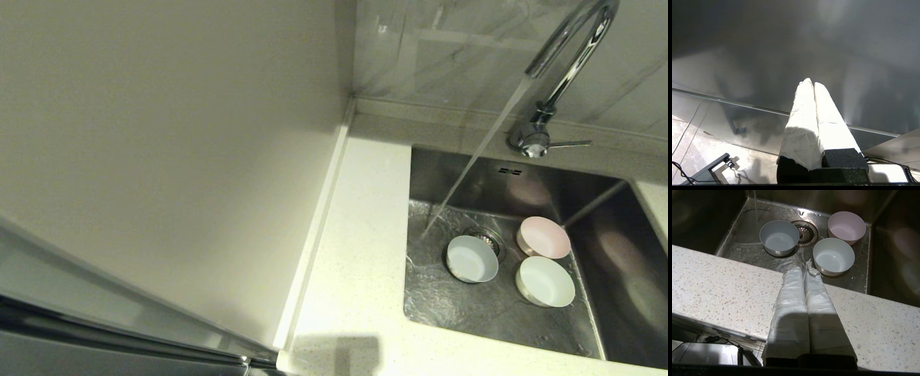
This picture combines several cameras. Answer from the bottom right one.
Query: depth from camera for the blue bowl at <779, 237>
Result: 54.7 centimetres
Query: Quick one: the spot at <733, 298> or the mint-white bowl at <833, 256>, which is farther out from the camera?
Result: the mint-white bowl at <833, 256>
Query: The spot at <846, 199> to the blue bowl at <779, 237>, how far?
Result: 25.2 centimetres
Query: How much further away from here is the spot at <799, 246> than the spot at <750, 274>?
Result: 30.6 centimetres
Query: The spot at <896, 258> and the spot at <738, 208>: which of them is farther from the lens?
Result: the spot at <738, 208>
Query: What depth does the camera see the spot at <851, 252> at?
Result: 51.3 centimetres
Query: From the mint-white bowl at <833, 256>, how far is the spot at <738, 208>?
Result: 37.0 centimetres
